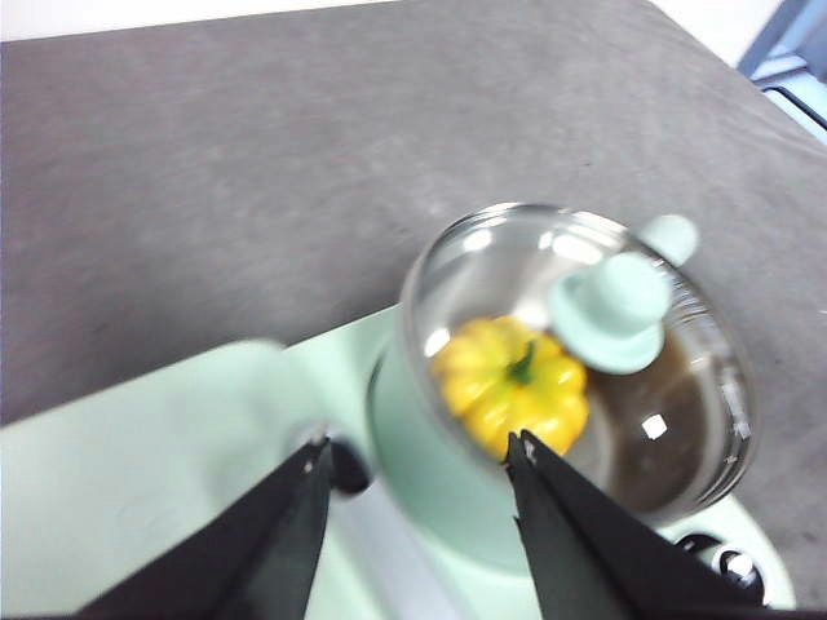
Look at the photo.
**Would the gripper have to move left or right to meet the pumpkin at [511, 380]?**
Right

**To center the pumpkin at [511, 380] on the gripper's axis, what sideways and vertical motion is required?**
1.6 inches to the right / 2.1 inches down

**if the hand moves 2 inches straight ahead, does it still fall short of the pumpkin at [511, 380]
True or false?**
True

